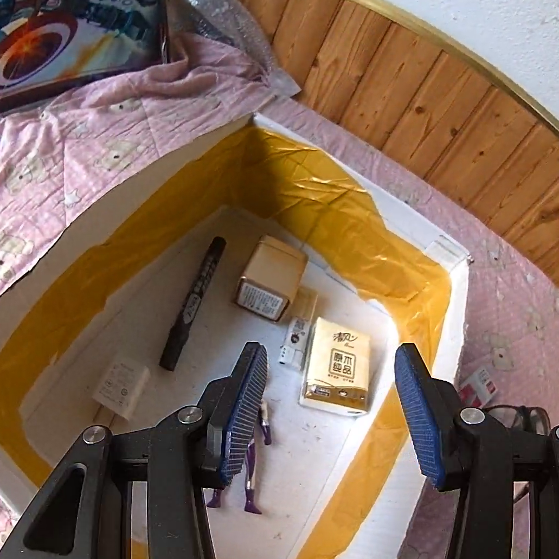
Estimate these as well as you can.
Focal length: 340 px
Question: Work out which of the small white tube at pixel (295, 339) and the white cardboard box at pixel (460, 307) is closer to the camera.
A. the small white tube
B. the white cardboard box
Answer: B.

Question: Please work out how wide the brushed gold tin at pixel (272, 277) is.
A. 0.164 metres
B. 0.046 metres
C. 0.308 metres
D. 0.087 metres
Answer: B.

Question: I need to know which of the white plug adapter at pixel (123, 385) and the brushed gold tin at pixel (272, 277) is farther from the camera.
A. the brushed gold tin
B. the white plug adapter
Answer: A.

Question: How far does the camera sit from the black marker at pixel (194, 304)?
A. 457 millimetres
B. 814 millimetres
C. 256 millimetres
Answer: C.

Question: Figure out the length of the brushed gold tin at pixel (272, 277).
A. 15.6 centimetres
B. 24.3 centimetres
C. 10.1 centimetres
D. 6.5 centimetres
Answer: D.

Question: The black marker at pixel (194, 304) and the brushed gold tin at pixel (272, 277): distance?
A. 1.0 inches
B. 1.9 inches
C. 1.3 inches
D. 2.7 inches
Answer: D.

